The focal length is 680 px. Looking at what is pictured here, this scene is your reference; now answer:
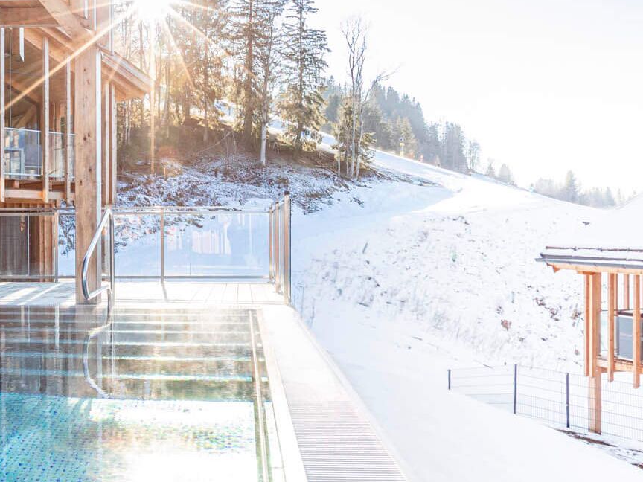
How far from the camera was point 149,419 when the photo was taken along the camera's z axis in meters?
2.79

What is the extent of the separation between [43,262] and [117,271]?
1.43 metres

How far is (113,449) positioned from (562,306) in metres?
22.7

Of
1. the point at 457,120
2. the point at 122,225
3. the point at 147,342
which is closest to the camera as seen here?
the point at 147,342

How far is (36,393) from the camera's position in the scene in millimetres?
3144

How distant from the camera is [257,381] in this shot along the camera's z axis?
360 cm

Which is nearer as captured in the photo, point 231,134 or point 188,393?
point 188,393

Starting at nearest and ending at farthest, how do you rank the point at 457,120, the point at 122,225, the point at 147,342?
the point at 147,342
the point at 122,225
the point at 457,120

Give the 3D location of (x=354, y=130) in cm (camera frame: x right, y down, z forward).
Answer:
(134, -515, 3271)

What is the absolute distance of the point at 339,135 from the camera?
33.3 m

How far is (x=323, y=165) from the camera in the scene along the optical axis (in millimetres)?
33292

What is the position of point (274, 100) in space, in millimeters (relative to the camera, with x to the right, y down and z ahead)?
(-2459, -6919, 33839)

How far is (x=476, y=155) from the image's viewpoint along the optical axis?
6824 cm

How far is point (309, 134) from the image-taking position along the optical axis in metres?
34.1

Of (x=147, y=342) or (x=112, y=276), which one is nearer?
(x=147, y=342)

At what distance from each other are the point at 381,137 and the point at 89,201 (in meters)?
41.5

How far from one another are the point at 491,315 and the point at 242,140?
51.2 ft

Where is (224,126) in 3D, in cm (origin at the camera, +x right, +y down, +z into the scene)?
(-478, -557, 3278)

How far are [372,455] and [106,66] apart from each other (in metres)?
14.2

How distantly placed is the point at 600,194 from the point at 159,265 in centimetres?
6419

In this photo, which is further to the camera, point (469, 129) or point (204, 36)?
point (469, 129)

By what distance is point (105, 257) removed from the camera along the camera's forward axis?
713 cm

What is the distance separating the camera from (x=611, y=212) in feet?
57.3
